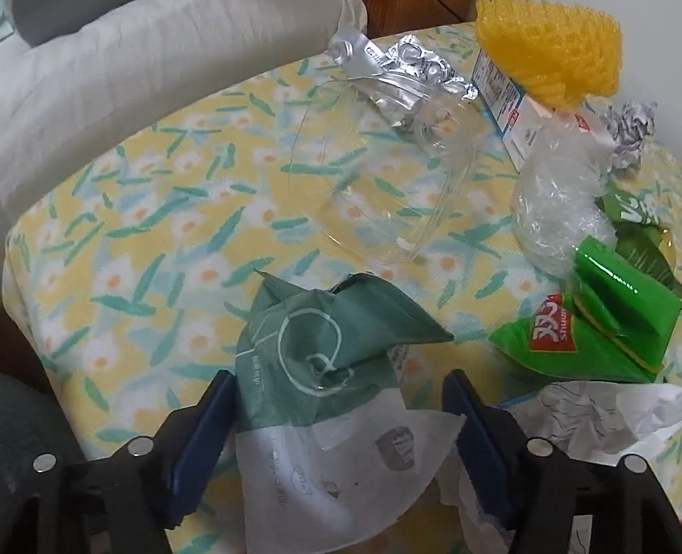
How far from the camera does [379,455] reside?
7.9 cm

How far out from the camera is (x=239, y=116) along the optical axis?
0.19m

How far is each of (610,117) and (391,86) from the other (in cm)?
17.0

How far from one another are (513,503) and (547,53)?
0.19 metres

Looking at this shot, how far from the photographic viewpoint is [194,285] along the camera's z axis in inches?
5.47

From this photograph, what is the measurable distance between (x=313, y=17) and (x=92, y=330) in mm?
283

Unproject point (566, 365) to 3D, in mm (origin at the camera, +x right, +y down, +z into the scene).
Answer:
(81, 31, 108)

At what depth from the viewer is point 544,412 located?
93mm

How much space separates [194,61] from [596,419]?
0.28 m

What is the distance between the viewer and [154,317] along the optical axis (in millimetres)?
130

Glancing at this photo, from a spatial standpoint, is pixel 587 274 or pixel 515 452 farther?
pixel 587 274

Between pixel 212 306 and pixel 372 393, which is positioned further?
pixel 212 306

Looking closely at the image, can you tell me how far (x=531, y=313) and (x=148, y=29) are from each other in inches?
11.47

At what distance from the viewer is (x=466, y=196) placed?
177 millimetres

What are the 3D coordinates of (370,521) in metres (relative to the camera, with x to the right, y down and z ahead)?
(0.007, 0.059, 0.073)

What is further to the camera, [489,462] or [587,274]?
[587,274]

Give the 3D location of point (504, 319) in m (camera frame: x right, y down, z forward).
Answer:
(0.072, 0.018, 0.145)

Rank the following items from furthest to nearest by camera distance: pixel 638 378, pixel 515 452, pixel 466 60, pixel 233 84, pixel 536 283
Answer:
pixel 466 60, pixel 233 84, pixel 536 283, pixel 638 378, pixel 515 452

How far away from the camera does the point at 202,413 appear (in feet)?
0.28

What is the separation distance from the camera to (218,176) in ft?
0.55

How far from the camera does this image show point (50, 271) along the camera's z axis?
13.4cm

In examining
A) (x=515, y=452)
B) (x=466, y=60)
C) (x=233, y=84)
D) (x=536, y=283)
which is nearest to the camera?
(x=515, y=452)

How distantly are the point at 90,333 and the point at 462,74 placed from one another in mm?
299
